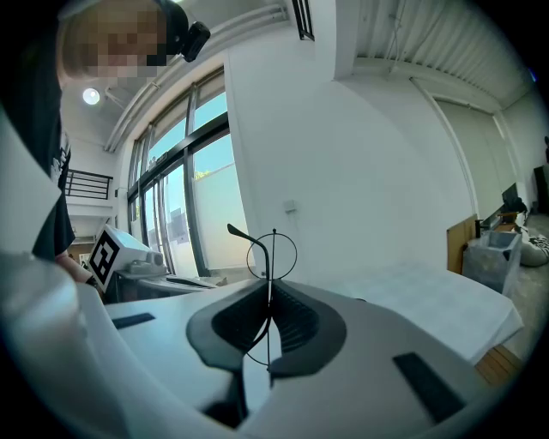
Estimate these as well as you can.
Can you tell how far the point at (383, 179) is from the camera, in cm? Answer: It's 77 cm away.
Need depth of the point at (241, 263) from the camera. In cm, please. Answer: 142 cm from the camera.
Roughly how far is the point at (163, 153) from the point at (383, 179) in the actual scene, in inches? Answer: That's roughly 126 in.
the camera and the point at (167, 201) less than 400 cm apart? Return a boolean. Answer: true
